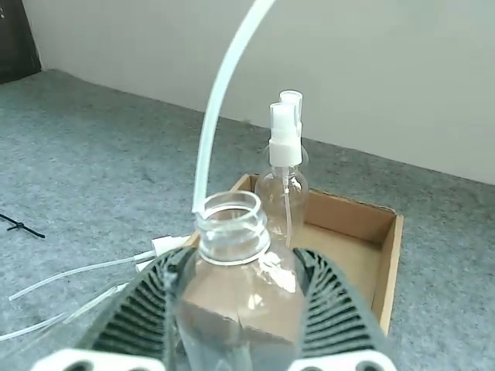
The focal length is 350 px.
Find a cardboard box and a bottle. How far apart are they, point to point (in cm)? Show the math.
Cardboard box: at (358, 233), depth: about 33.7 cm
Bottle: at (241, 301), depth: about 9.9 cm
Gap across the image: about 10.4 cm
Depth gap = 33.7 - 9.9 = 23.8 cm
Total distance = sqrt(gap across the image^2 + depth gap^2) = sqrt(10.4^2 + 23.8^2) = 26.0 cm
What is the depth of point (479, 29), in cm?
35.9
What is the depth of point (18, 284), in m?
0.285
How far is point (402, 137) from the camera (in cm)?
45.1
